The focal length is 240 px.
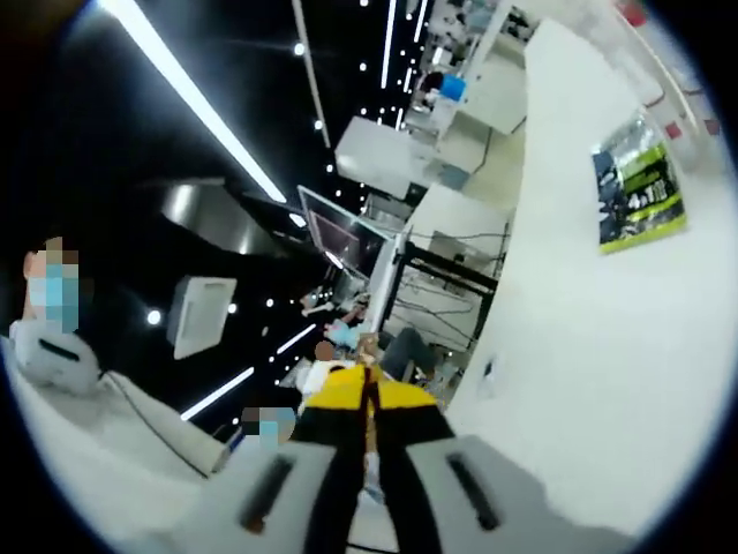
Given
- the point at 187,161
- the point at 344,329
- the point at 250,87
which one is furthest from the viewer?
the point at 250,87

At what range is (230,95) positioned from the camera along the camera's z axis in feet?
5.425

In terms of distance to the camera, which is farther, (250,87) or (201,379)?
(201,379)

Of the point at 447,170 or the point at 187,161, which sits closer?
the point at 187,161

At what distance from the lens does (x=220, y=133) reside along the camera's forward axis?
4.914 feet

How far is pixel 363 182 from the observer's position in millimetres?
4693

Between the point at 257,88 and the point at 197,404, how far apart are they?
4517 millimetres

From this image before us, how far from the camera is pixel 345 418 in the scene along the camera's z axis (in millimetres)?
80

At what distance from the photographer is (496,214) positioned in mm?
1836

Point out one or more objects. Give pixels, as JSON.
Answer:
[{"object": "table", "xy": [577, 347]}, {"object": "bottles", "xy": [682, 81]}]

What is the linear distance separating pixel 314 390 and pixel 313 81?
369.9cm

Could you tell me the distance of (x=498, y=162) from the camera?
7.979 ft

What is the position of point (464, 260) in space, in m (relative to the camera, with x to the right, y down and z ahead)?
(0.819, -0.122, 2.001)

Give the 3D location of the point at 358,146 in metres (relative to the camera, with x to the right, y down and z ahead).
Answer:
(-0.236, -2.449, 4.159)

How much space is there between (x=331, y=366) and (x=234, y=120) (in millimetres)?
2869

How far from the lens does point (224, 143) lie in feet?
5.297

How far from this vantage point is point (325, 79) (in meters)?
2.869

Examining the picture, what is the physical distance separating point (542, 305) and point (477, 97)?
2.639m
